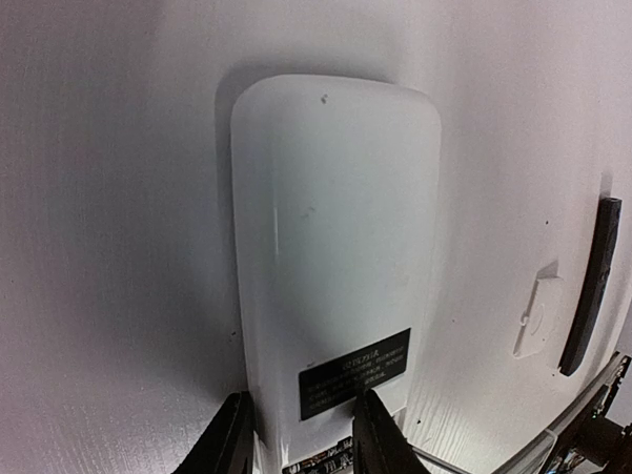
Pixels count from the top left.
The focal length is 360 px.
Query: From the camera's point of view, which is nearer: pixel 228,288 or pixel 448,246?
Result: pixel 228,288
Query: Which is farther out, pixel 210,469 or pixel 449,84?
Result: pixel 449,84
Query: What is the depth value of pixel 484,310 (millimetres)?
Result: 150mm
